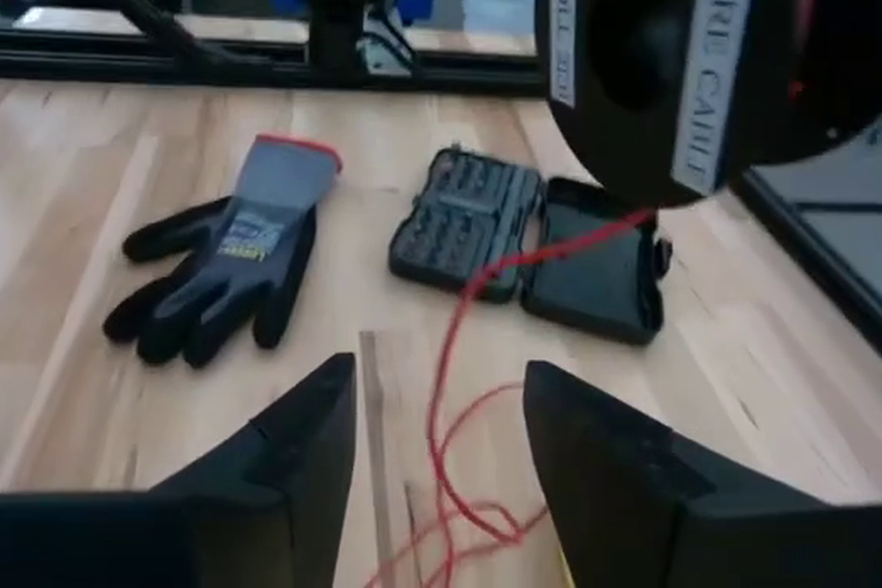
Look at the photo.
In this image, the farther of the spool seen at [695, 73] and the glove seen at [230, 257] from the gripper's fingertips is the glove.
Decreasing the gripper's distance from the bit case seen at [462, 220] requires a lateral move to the right.
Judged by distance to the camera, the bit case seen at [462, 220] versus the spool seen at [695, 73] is farther.
